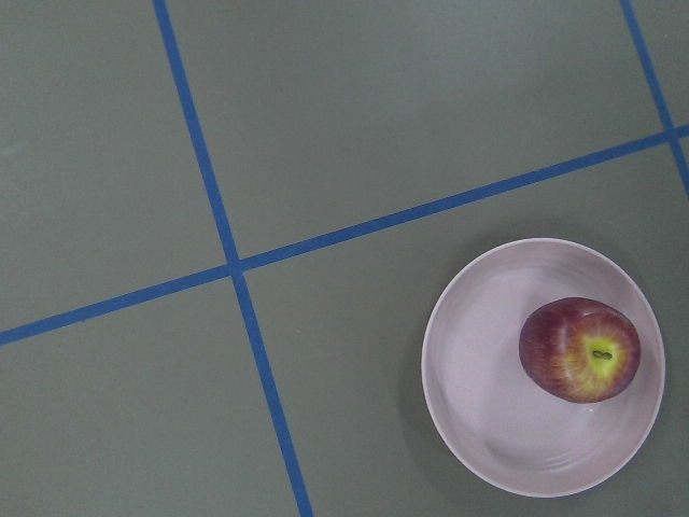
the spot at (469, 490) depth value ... 401 mm.
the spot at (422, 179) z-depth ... 423 mm.
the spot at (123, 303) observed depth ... 391 mm.
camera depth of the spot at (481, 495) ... 402 mm.
